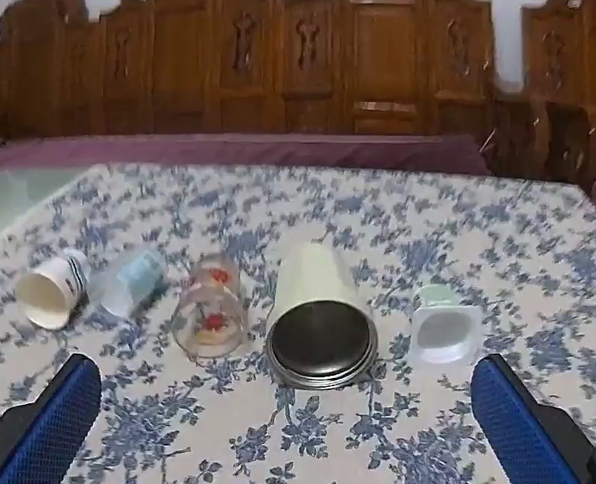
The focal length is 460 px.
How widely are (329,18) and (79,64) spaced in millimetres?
997

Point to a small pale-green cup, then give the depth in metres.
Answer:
(445, 320), 0.376 metres

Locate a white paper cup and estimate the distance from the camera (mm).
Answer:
[51, 290], 431 mm

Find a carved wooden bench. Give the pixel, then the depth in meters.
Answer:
(288,67), 1.413 meters

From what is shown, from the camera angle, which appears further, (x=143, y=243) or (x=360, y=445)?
(x=143, y=243)

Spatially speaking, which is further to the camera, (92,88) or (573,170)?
(92,88)

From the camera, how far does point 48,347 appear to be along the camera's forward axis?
417 mm

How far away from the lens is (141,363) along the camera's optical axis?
404 millimetres

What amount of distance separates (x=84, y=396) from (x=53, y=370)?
35.7cm

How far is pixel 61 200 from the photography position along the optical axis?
76.3 cm

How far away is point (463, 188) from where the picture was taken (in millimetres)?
746

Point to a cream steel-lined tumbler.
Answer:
[320,312]

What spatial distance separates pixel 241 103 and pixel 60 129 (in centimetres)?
81.0

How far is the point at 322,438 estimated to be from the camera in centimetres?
32.9

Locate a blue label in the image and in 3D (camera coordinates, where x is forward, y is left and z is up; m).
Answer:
[133,284], at (0.452, 0.170, -0.044)

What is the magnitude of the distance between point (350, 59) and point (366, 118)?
0.199 m

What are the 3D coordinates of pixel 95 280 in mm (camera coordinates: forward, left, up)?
(530, 252, -49)

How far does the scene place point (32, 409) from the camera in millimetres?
81

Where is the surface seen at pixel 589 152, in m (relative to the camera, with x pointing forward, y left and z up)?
(0.779, -0.595, 0.178)

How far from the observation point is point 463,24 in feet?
4.115

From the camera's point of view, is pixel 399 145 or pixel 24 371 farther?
pixel 399 145

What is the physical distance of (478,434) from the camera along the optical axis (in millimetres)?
319
